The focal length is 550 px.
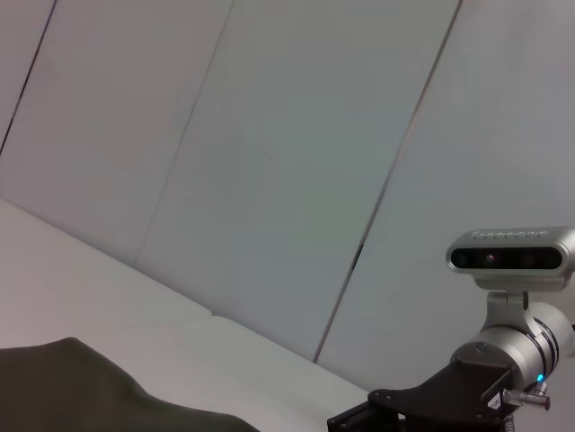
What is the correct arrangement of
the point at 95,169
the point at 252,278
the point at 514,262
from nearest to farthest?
the point at 514,262, the point at 252,278, the point at 95,169

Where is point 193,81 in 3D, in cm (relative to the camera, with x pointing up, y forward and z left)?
(25.6, 101.4, 16.3)

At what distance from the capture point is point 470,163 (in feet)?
2.699

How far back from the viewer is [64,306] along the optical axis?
691mm

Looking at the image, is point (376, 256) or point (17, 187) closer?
point (376, 256)

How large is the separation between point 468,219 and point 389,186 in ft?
0.420

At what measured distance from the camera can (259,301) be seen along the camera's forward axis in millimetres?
928

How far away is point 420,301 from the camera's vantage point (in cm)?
83.1

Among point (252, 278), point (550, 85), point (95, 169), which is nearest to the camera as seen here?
point (550, 85)

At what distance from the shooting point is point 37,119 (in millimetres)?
1127

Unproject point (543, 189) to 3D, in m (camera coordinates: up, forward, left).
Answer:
(0.043, 0.784, -0.371)

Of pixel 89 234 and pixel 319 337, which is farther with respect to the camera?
pixel 89 234

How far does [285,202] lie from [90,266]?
341 millimetres

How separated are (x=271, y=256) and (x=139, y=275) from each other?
0.248 meters

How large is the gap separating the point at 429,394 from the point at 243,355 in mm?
438

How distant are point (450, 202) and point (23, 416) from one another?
0.633 meters

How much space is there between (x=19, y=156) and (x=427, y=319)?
2.841ft

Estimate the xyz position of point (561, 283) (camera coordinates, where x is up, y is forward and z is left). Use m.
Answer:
(-0.048, 0.413, -0.209)

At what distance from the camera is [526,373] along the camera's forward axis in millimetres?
390

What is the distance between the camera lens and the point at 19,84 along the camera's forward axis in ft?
3.697

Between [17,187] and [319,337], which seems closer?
[319,337]

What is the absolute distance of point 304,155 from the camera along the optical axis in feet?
3.033

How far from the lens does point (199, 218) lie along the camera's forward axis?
98.7 cm
